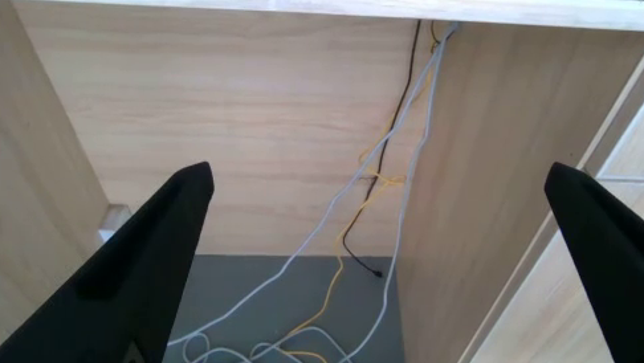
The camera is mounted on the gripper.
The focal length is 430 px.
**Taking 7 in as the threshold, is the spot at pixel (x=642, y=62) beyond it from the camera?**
yep

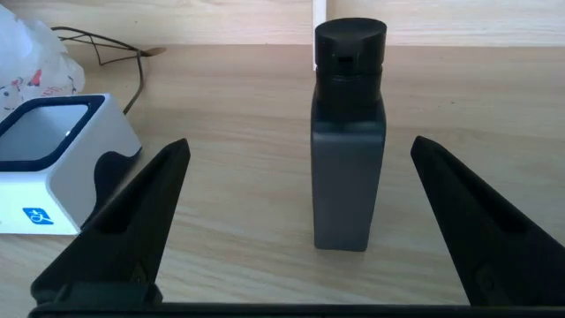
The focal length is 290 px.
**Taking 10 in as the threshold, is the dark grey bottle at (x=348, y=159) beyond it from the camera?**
nope

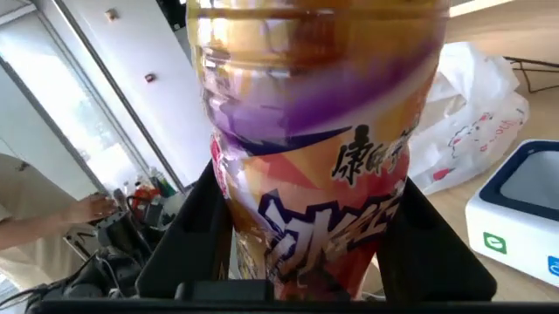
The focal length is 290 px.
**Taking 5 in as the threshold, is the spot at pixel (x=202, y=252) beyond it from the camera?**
nope

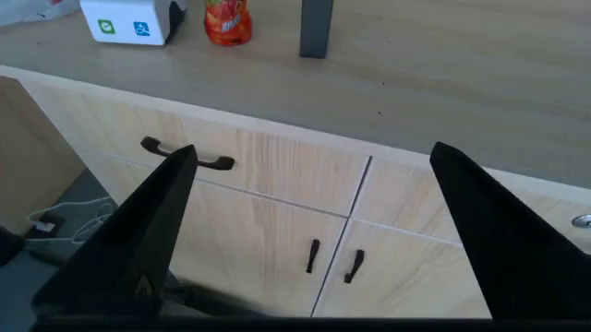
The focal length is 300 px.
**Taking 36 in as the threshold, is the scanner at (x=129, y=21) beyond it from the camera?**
nope

